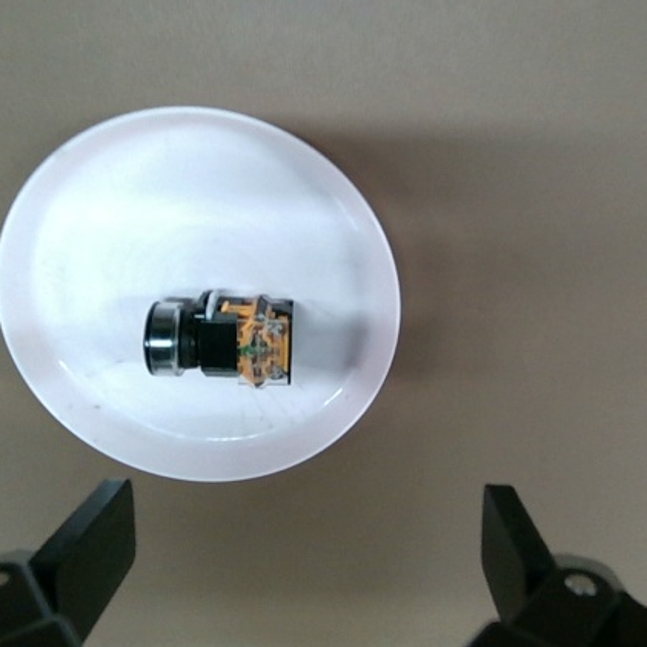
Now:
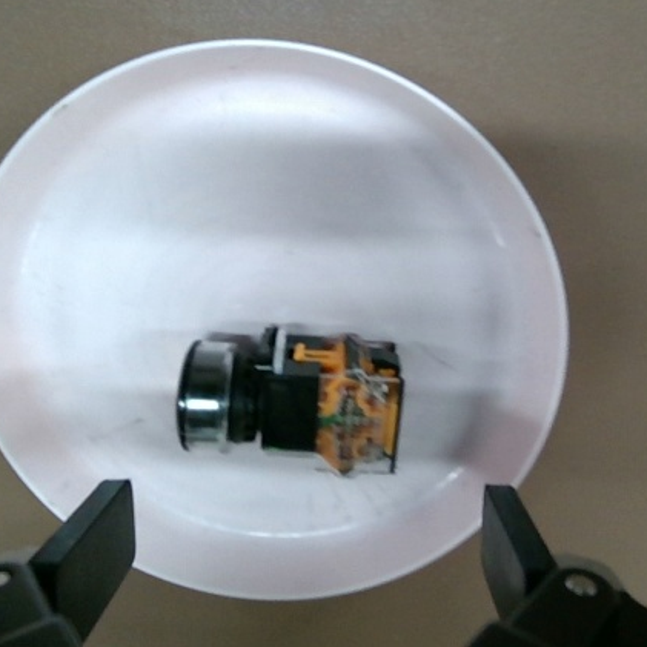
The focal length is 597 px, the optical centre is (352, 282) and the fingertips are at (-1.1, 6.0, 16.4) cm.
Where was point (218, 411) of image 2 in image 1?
[171, 347]
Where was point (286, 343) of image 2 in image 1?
[217, 301]
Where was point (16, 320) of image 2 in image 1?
[32, 294]
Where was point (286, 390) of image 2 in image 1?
[215, 331]
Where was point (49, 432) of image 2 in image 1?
[58, 370]
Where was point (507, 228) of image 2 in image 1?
[358, 220]
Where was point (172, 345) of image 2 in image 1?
[140, 305]
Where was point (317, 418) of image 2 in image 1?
[237, 349]
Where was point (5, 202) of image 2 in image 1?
[24, 215]
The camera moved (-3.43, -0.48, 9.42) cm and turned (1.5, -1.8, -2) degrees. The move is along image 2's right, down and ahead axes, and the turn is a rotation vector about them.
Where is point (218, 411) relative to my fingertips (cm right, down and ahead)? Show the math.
Match in image 1: (171, 347)
Lens distortion: small
With the camera's turn undone = (171, 347) rotated by (-1.5, 1.8, 2) degrees = (188, 356)
Disparity in y = 356 − 411 = -55 px
Pixels from centre = 356 − 282 = 74 px
Depth = (focal length × move down − pixels from centre × move ahead) / disparity = (597 × (-0.48) − 74 × 9.42) / (-55) = (-286.56 − 697.08) / (-55) = -983.64 / (-55) = 17.9 cm
Right of the camera = (x − centre x) × depth / focal length = (218 − 352) × 17.9 / 597 = -4.0 cm
Down from the camera = (y − centre y) × depth / focal length = (411 − 282) × 17.9 / 597 = 3.9 cm
From the fingertips = (right, down, depth) − fingertips = (-4.0, 3.9, 17.9) − (-1.1, 6.0, 16.4) = (-2.9, -2.1, 1.5) cm
Between the fingers? no
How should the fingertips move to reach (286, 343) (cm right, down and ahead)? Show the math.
Match in image 1: (217, 301)
Lens distortion: small
With the camera's turn undone = (217, 301) rotated by (-1.5, 1.8, 2) degrees = (236, 312)
Disparity in x = 236 − 286 = -50 px
Pixels from centre = 236 − 352 = -116 px
Depth = (focal length × move right − pixels from centre × move ahead) / disparity = (597 × (-3.43) − (-116) × 9.42) / (-50) = (-2047.71 − (-1092.72)) / (-50) = -954.99 / (-50) = 19.1 cm
Right of the camera = (x − centre x) × depth / focal length = (286 − 352) × 19.1 / 597 = -2.1 cm
Down from the camera = (y − centre y) × depth / focal length = (343 − 282) × 19.1 / 597 = 2.0 cm
From the fingertips = (right, down, depth) − fingertips = (-2.1, 2.0, 19.1) − (-1.1, 6.0, 16.4) = (-1.0, -4.0, 2.7) cm
Between the fingers? no
